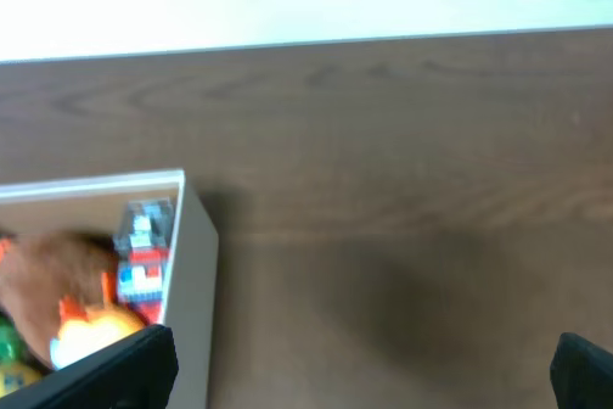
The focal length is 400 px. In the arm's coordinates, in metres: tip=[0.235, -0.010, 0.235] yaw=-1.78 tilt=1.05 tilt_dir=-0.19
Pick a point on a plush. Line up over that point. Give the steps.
Plush: pixel (51, 265)
Where the gripper would land: below the image
Gap right in the image: about -0.230 m
Gap up in the image: about 0.110 m
Image right, in the arm's axes = (cos(yaw), sin(yaw)) = (cos(-1.78), sin(-1.78)) = (-0.208, -0.978)
Image up, in the arm's axes = (-sin(yaw), cos(yaw)) = (0.978, -0.208)
Move = gap right * image right + gap up * image up = -0.230 * (-0.208, -0.978) + 0.110 * (0.978, -0.208) = (0.155, 0.202) m
Goal = tip + move = (0.235, -0.010) + (0.155, 0.202) = (0.390, 0.192) m
Distance to move = sqrt(0.155^2 + 0.202^2) = 0.255 m
Lined up to begin with (within 0.02 m)? 0.255 >= 0.02, so no
